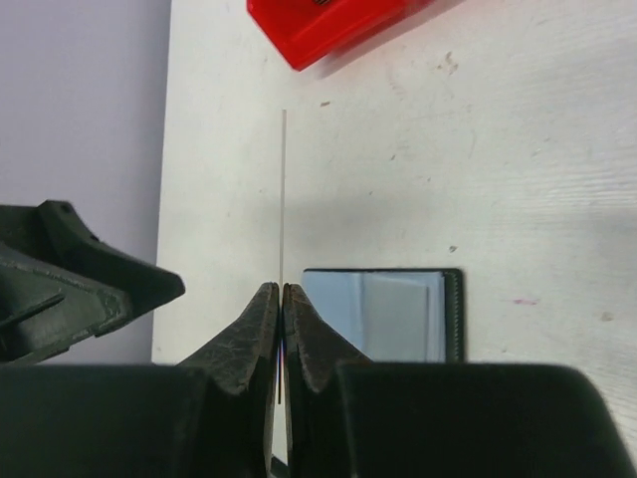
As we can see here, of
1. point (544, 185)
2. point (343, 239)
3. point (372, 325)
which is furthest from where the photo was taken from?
point (343, 239)

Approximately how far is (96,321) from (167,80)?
593 mm

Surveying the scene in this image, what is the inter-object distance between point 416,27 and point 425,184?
0.119m

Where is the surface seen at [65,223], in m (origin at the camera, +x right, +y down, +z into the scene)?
(-0.170, -0.010, 0.277)

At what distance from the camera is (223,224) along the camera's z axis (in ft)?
1.751

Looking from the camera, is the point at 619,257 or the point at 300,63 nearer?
the point at 619,257

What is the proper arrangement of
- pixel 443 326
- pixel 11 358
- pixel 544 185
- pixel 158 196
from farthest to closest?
pixel 158 196 > pixel 443 326 > pixel 544 185 > pixel 11 358

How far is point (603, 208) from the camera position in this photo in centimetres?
23.2

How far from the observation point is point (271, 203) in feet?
1.502

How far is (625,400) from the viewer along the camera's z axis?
0.727 ft

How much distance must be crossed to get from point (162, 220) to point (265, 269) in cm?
30.5

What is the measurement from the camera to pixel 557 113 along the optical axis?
0.820 feet

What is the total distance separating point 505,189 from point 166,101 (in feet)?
1.954

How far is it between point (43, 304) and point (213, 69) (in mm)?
448

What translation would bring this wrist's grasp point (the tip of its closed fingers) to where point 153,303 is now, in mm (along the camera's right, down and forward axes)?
(-91, 23, 117)

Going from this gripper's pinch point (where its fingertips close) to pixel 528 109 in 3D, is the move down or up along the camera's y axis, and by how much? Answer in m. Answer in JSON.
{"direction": "up", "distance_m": 0.095}

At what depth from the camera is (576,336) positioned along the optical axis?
239 mm

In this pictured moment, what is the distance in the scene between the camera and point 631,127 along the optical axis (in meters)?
0.224

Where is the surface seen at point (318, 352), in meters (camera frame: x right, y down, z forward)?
(0.000, 0.022, 0.085)

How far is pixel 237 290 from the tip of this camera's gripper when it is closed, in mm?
365

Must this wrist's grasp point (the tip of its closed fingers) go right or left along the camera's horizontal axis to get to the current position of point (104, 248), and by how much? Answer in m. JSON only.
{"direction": "left", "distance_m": 0.128}

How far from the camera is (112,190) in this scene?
0.691m

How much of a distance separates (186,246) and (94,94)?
30.2cm

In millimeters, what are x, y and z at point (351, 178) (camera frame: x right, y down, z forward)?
(27, -51, 369)

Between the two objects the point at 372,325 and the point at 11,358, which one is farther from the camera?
the point at 372,325

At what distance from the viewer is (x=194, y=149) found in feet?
1.981

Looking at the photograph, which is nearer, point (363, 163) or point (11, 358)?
point (11, 358)
